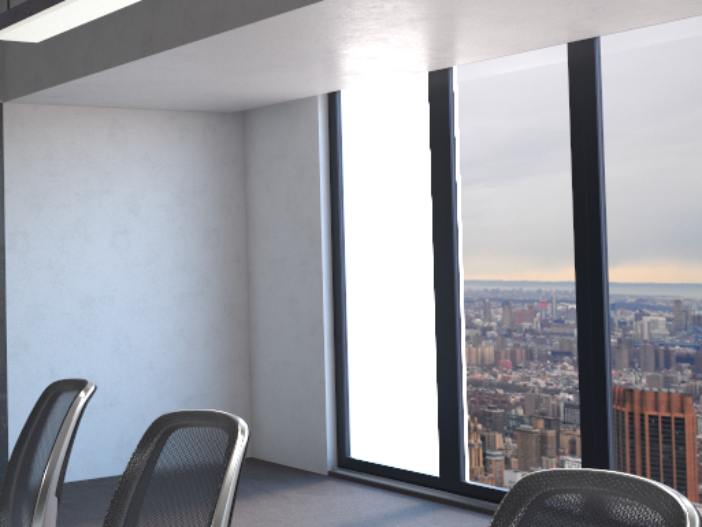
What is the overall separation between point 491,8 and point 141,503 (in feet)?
10.4

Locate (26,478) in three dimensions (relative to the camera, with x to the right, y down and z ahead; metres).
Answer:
(-0.90, 0.60, 3.37)

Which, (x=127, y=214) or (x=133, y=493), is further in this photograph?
(x=127, y=214)

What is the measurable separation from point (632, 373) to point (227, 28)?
2.66m

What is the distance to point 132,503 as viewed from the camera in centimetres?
274

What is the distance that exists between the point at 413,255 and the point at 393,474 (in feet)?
4.61

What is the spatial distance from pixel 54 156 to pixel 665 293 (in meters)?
4.19

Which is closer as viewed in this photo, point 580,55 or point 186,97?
point 580,55

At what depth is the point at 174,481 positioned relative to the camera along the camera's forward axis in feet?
8.65

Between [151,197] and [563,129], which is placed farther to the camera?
[151,197]

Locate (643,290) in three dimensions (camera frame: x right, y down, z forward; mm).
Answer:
(1459, 133, 6148)

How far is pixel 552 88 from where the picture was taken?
6.60 m

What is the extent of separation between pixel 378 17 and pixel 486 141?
1.86m

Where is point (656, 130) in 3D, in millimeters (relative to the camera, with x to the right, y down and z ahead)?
(1507, -659, 6050)

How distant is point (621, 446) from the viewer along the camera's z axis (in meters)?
6.30

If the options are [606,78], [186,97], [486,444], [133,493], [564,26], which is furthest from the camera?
[186,97]

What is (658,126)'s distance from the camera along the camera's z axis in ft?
19.8

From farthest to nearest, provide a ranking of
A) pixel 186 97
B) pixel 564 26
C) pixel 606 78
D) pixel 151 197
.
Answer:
pixel 151 197
pixel 186 97
pixel 606 78
pixel 564 26

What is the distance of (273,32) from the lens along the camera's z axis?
561 centimetres

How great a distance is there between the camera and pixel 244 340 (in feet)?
29.5

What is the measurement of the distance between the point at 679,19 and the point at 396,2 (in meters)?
1.67

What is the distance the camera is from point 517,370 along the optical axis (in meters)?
6.88

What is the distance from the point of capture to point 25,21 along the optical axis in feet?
15.6
